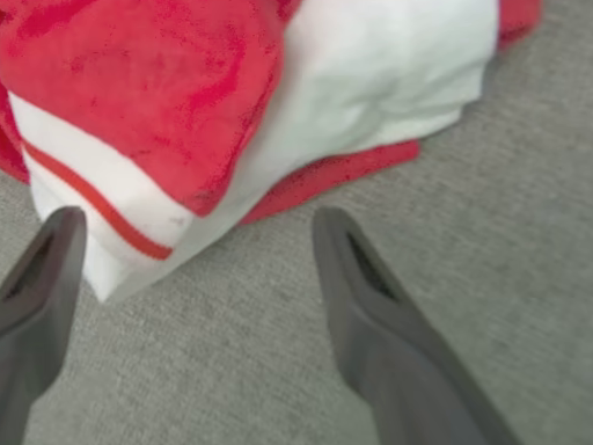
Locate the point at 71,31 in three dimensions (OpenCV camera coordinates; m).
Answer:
(-0.044, -0.038, 0.104)

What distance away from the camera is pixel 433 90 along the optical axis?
0.387 ft

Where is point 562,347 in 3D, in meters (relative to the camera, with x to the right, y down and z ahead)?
(0.060, 0.028, 0.144)

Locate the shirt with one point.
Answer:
(145, 9)

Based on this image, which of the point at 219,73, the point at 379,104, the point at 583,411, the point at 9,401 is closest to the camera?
the point at 9,401

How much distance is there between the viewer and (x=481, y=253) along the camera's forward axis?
0.474 ft

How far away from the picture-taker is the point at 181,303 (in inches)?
5.91

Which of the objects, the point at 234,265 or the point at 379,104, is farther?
the point at 234,265

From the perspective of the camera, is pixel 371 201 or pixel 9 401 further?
pixel 371 201

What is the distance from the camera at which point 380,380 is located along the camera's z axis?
83 mm

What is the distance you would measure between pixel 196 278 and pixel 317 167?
4.3cm

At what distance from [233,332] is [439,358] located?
7.8 cm

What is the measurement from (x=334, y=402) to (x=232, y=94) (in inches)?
3.36

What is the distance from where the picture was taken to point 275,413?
0.488 ft

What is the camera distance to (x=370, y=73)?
0.358 feet

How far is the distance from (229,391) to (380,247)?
5.4 cm

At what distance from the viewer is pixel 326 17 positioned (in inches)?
4.09

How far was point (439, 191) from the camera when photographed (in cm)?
14.5
